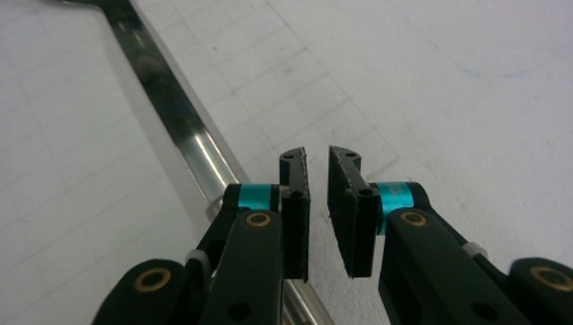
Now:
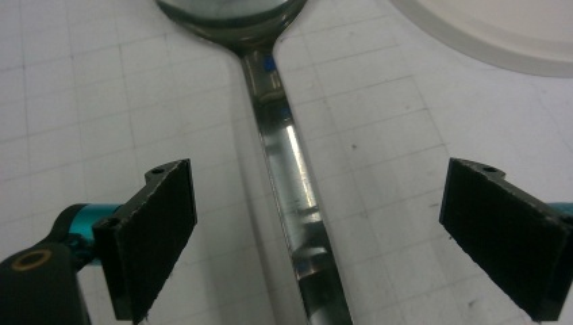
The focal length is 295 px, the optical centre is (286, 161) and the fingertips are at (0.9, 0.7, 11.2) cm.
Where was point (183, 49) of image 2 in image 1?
[53, 17]
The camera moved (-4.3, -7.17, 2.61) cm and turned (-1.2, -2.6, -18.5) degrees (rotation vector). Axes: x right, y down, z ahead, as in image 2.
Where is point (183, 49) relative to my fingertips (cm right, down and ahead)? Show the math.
Same point in image 1: (53, 17)
Lens distortion: small
Corrected for the turn = (53, 17) rotated by (1.2, 2.6, 18.5) degrees = (128, -50)
Parallax in y = -50 - 49 = -99 px
Pixels from centre = -50 - 161 = -211 px
Depth = (focal length × move down - pixels from centre × move ahead) / parallax = (295 × (-7.17) - (-211) × 2.61) / (-99) = (-2115.15 - (-550.71)) / (-99) = -1564.44 / (-99) = 15.8 cm
Right of the camera = (x - centre x) × depth / focal length = (183 - 286) × 15.8 / 295 = -5.5 cm
Down from the camera = (y - centre y) × depth / focal length = (49 - 161) × 15.8 / 295 = -6.0 cm
From the fingertips = (right, down, depth) - fingertips = (-5.5, -6.0, 15.8) - (0.9, 0.7, 11.2) = (-6.4, -6.7, 4.6) cm
If I closed now, would that point be between the fingertips? no
